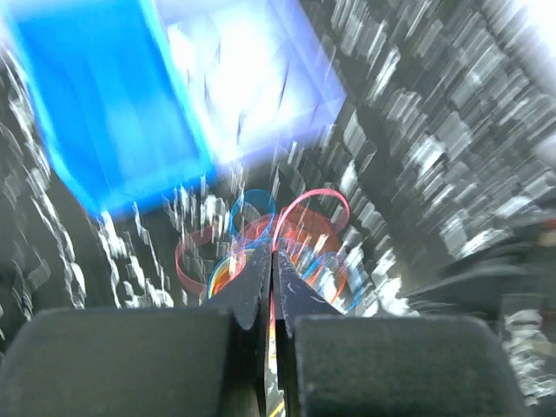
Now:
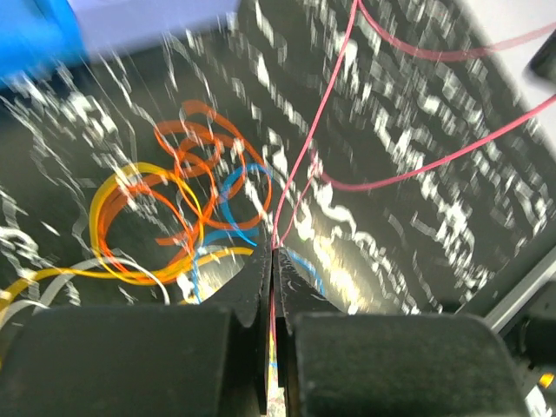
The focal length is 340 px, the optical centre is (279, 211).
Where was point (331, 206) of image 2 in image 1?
[398, 298]
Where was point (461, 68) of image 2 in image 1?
out of view
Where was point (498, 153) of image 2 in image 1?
out of view
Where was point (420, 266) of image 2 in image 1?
hidden
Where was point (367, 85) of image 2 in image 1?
[450, 185]
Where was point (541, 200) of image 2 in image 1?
out of view
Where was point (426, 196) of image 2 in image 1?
hidden
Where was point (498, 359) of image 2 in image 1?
on the gripper
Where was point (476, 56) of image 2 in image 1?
out of view
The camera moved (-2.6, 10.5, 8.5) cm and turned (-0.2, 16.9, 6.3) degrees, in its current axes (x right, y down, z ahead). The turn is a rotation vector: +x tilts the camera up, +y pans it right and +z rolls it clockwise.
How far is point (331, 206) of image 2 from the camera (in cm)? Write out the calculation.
Same point in image 1: (398, 298)
Lens distortion: small
With the camera's turn undone = (398, 298) rotated by (0.2, -16.9, -6.3) degrees = (301, 284)
Shift in y = 284 - 206 = 78 px
Pixels from centre = 284 - 211 = 73 px
Depth = (focal length * move down - pixels from centre * move ahead) / shift = (340 * 10.5 - 73 * 8.5) / 78 = (3570 - 620.5) / 78 = 2949.5 / 78 = 37.8 cm
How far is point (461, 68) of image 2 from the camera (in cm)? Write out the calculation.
Same point in image 1: out of view, so can't triangulate
Depth: about 49.7 cm
